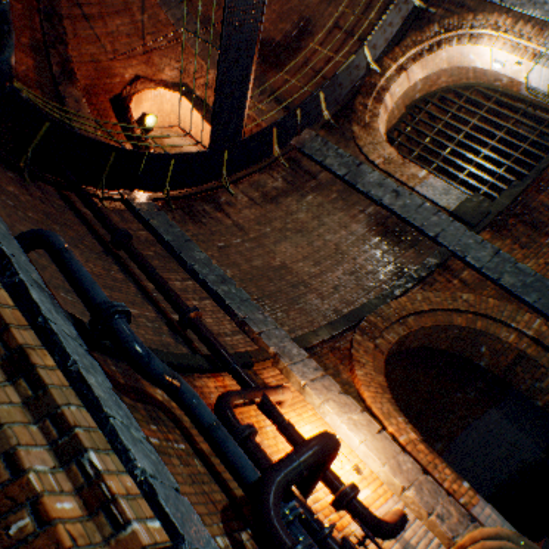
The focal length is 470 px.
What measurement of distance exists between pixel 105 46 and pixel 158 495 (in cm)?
1380

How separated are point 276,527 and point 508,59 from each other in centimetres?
1278

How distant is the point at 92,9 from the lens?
502 inches

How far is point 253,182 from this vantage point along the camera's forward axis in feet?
41.2

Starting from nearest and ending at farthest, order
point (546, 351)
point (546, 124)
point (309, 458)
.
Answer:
point (309, 458), point (546, 351), point (546, 124)

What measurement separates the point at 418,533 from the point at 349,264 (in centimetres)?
578

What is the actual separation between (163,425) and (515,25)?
1254 centimetres

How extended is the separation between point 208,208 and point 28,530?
34.2ft

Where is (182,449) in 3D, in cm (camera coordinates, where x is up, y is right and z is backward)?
(-160, -86, -421)

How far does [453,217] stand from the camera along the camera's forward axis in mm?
11617

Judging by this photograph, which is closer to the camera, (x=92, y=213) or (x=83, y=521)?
(x=83, y=521)

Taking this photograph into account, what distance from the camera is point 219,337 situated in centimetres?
760

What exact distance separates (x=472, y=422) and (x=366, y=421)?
6.09 meters

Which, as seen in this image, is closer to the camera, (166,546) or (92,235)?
(166,546)

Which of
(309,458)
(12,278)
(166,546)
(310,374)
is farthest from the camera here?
(310,374)

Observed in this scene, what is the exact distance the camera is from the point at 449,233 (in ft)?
37.0

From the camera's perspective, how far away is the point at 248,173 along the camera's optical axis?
41.2ft

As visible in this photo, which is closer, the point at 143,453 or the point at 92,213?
the point at 143,453

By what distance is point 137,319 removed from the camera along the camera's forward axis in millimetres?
6268

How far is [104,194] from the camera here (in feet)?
30.8

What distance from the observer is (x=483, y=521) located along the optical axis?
7.03 m

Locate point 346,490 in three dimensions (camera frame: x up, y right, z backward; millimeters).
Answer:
(-2349, 725, -5314)

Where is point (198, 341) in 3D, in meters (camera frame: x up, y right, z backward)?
(-1.02, -1.19, -7.06)
